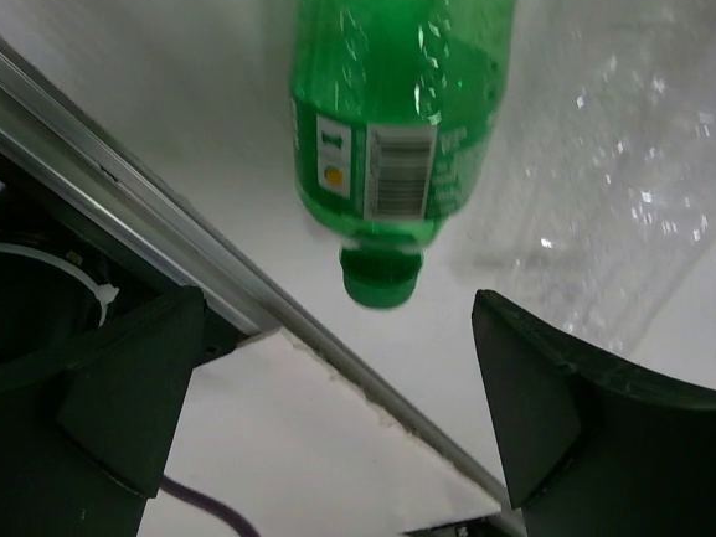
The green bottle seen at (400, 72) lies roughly 7 centimetres from the fingertips.
